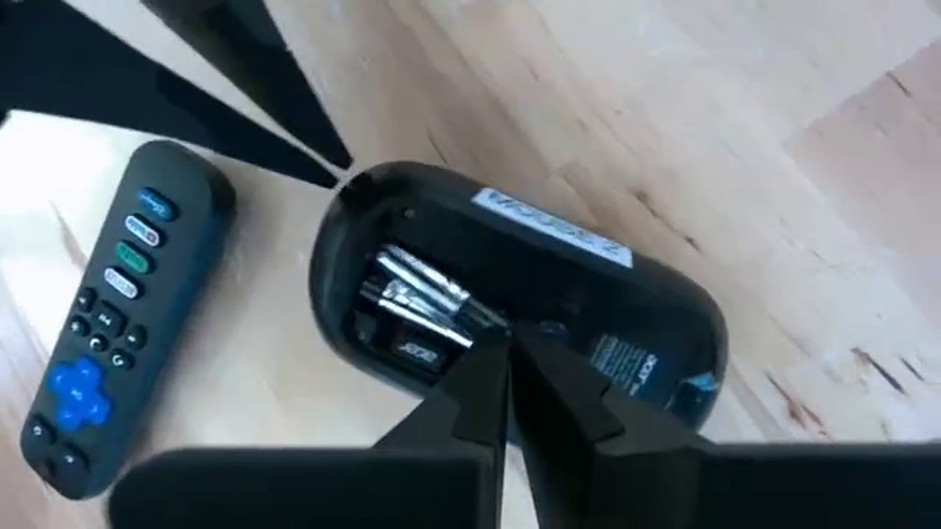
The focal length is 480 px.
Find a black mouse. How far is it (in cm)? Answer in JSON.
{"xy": [588, 316], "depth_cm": 11.0}
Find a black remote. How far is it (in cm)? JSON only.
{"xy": [103, 338], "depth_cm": 16.3}
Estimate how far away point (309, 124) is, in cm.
11.9
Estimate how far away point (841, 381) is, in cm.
12.3
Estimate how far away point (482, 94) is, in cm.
14.3
